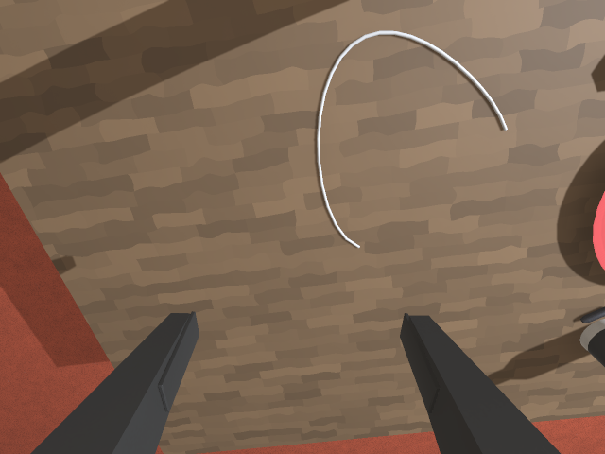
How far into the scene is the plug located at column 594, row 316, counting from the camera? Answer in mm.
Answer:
458 mm
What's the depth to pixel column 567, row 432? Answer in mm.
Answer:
1659 mm
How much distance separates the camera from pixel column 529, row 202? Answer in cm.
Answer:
39.1 cm
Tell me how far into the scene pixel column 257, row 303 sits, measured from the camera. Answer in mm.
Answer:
458 mm
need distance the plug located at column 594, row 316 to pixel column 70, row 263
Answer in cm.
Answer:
75.2 cm
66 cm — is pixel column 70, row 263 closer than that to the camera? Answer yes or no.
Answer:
yes
